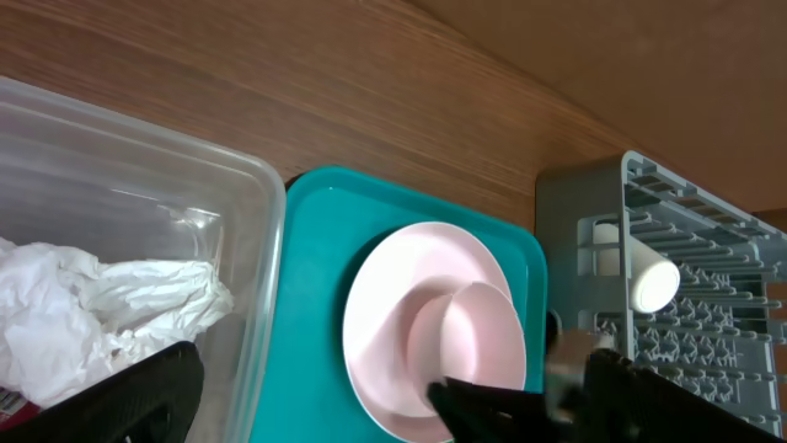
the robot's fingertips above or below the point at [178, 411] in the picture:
above
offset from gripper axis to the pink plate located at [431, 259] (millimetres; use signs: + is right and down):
[34, 124]
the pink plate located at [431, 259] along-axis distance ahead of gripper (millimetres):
252
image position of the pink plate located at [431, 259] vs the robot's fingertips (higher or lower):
higher
